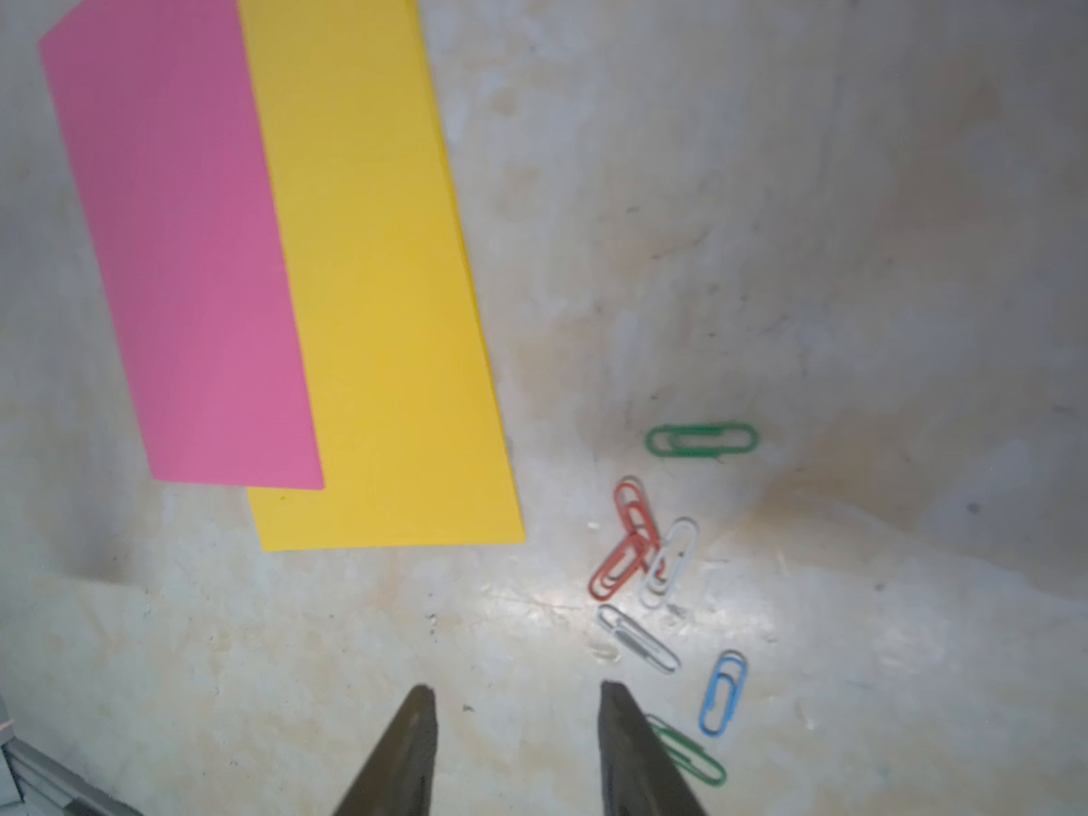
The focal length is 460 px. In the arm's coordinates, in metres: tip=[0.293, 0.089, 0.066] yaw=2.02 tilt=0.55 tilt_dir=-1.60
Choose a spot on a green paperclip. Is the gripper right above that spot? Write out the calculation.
Green paperclip: pixel (675, 432)
Where the gripper would land: (607, 574)
Error right in the picture ≈ 0.017 m
Error up in the picture ≈ 0.044 m
Picture right, in the arm's axes = (cos(yaw), sin(yaw)) = (cos(2.02), sin(2.02)) = (-0.434, 0.901)
Picture up, in the arm's axes = (-sin(yaw), cos(yaw)) = (-0.901, -0.434)
Move = error right × picture right + error up × picture up = 0.017 × (-0.434, 0.901) + 0.044 × (-0.901, -0.434) = (-0.047, -0.004) m
New position = tip + move = (0.293, 0.089) + (-0.047, -0.004) = (0.246, 0.085) m
Distance to move = √((-0.047)² + (-0.004)²) = 0.047 m
Lined up (within 0.02 m)? 0.047 ≥ 0.02, so no
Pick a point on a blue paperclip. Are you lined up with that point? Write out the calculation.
Blue paperclip: pixel (729, 655)
Where the gripper would land: (607, 574)
Error right in the picture ≈ 0.036 m
Error up in the picture ≈ -0.015 m
Picture right, in the arm's axes = (cos(yaw), sin(yaw)) = (cos(2.02), sin(2.02)) = (-0.434, 0.901)
Picture up, in the arm's axes = (-sin(yaw), cos(yaw)) = (-0.901, -0.434)
Move = error right × picture right + error up × picture up = 0.036 × (-0.434, 0.901) + (-0.015) × (-0.901, -0.434) = (-0.002, 0.039) m
New position = tip + move = (0.293, 0.089) + (-0.002, 0.039) = (0.291, 0.128) m
Distance to move = √((-0.002)² + 0.039²) = 0.039 m
Lined up (within 0.02 m)? 0.039 ≥ 0.02, so no
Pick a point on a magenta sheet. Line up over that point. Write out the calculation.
Magenta sheet: pixel (145, 63)
Where the gripper would land: (607, 574)
Error right in the picture ≈ -0.201 m
Error up in the picture ≈ 0.168 m
Picture right, in the arm's axes = (cos(yaw), sin(yaw)) = (cos(2.02), sin(2.02)) = (-0.434, 0.901)
Picture up, in the arm's axes = (-sin(yaw), cos(yaw)) = (-0.901, -0.434)
Move = error right × picture right + error up × picture up = -0.201 × (-0.434, 0.901) + 0.168 × (-0.901, -0.434) = (-0.064, -0.254) m
New position = tip + move = (0.293, 0.089) + (-0.064, -0.254) = (0.229, -0.165) m
Distance to move = √((-0.064)² + (-0.254)²) = 0.262 m
Lined up already (within 0.02 m)? 0.262 ≥ 0.02, so no
